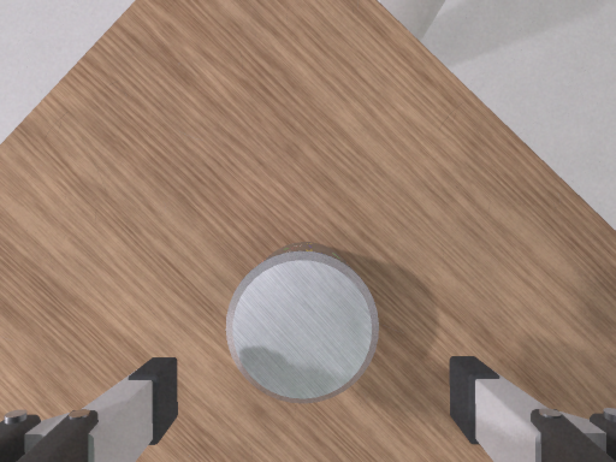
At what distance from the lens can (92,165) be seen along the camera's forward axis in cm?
31.3

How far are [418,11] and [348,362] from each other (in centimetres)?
56.0

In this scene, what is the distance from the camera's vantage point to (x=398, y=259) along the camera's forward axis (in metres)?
0.31

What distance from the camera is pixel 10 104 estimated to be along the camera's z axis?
97.9 centimetres

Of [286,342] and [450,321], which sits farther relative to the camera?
[450,321]

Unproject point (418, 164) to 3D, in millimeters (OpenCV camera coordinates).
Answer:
(80, -48, 312)

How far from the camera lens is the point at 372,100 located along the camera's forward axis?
12.26 inches

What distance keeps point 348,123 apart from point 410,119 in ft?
0.15

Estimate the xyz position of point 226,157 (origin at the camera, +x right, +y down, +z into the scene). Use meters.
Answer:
(-0.059, -0.054, 0.313)

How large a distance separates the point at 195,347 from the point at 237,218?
99 millimetres

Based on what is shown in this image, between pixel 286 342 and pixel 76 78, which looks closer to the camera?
pixel 286 342

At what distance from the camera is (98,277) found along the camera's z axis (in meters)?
0.32

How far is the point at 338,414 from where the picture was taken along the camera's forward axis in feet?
1.04

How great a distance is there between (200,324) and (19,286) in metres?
0.14

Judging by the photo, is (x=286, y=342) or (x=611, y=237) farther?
(x=611, y=237)

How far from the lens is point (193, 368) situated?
0.32 meters

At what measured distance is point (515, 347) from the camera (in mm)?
314
